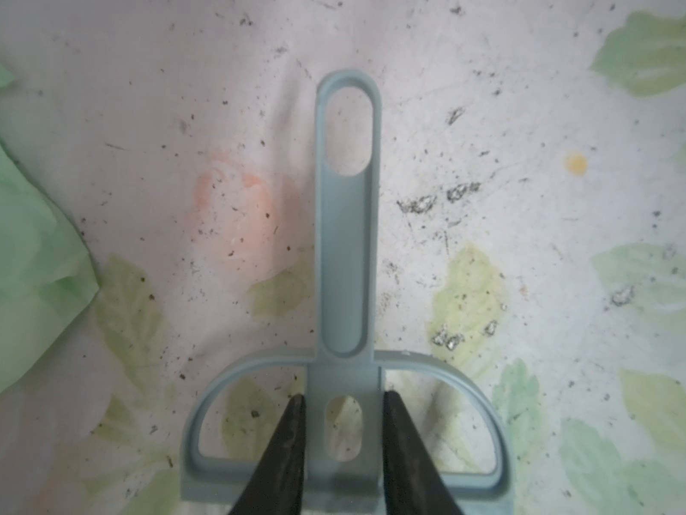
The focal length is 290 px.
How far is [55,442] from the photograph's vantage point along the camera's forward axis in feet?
0.420

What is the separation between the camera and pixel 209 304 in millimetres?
118

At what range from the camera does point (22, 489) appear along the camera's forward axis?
13.1 centimetres

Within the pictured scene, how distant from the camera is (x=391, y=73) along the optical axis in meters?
0.105

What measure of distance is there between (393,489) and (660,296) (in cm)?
12.4

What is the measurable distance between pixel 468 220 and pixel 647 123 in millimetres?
72

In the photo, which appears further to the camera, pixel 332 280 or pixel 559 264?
pixel 559 264

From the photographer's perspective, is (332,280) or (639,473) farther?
(639,473)

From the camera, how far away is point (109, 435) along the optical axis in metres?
0.127

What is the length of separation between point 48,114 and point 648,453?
271mm

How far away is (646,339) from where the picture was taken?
114mm

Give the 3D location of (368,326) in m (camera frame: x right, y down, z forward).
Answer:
(0.008, 0.020, 0.089)

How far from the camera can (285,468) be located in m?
0.069

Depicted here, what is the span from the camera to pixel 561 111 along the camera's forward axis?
4.13 inches

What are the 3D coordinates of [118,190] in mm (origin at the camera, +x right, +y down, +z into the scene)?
(-89, -25, 114)

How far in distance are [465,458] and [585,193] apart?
11.0cm

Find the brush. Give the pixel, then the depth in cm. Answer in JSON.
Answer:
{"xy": [347, 249], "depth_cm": 8.7}

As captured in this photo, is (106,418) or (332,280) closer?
(332,280)
